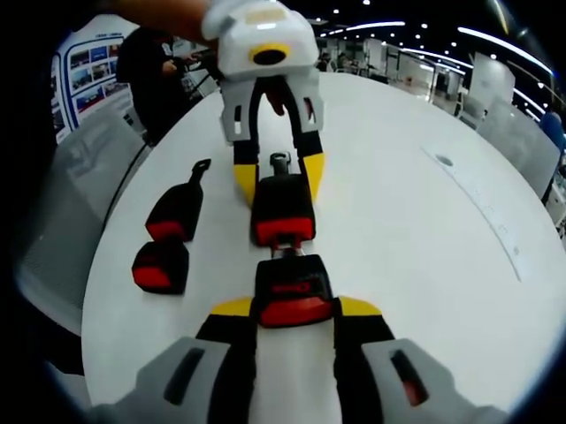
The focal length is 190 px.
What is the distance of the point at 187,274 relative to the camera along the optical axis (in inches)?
5.64

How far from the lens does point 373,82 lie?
2.965 ft

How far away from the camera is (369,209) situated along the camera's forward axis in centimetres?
18.1

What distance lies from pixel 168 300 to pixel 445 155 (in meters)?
0.48

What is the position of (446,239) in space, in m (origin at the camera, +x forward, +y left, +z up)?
(0.147, -0.166, -0.025)

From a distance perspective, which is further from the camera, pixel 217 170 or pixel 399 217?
pixel 217 170

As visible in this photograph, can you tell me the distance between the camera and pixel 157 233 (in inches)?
5.84

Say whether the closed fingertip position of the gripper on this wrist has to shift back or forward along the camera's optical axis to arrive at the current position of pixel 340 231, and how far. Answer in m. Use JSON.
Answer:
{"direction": "forward", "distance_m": 0.040}

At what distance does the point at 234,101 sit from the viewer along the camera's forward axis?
13.5 cm

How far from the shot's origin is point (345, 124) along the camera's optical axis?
33.3 centimetres

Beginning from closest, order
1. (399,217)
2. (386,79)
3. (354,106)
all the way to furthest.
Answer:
(399,217) → (354,106) → (386,79)

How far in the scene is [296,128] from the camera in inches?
6.16

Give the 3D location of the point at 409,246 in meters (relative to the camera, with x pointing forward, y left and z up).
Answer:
(0.148, -0.111, -0.028)

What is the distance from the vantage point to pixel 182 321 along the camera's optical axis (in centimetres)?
11.5

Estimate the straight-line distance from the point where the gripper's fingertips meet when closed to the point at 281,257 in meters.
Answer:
0.04

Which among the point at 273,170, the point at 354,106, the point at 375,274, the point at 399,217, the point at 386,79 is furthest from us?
the point at 386,79

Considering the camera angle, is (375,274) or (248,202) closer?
(375,274)

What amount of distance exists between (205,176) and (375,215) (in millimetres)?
221

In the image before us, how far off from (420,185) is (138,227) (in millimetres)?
377

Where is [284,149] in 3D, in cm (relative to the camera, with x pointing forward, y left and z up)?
(27.0, 0.9, 10.1)

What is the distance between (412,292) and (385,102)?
0.66 meters

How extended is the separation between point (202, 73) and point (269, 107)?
3.204 feet

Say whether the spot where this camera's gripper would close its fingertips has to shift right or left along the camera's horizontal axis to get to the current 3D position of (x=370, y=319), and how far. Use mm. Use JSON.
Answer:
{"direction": "right", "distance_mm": 35}

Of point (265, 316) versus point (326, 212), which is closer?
point (265, 316)

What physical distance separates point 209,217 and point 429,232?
234 mm

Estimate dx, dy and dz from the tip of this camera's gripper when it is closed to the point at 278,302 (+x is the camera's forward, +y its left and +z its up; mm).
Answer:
(-24, 11, 11)

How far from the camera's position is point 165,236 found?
15.1 centimetres
